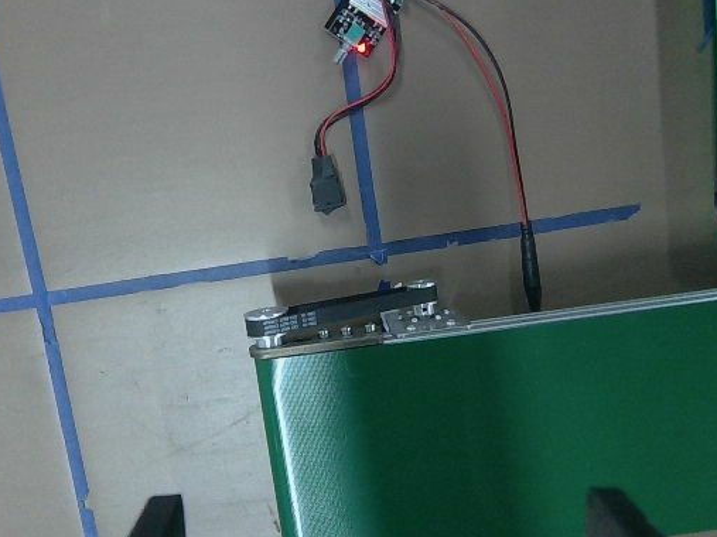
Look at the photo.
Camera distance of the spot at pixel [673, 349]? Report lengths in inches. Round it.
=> 16 in.
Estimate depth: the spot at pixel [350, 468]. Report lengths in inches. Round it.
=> 16 in.
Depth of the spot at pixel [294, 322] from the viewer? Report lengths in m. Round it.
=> 0.39 m.
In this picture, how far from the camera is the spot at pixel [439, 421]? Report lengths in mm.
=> 402 mm.
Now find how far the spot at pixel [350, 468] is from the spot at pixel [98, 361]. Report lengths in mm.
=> 198 mm.
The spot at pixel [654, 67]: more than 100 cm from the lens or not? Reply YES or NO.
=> NO.
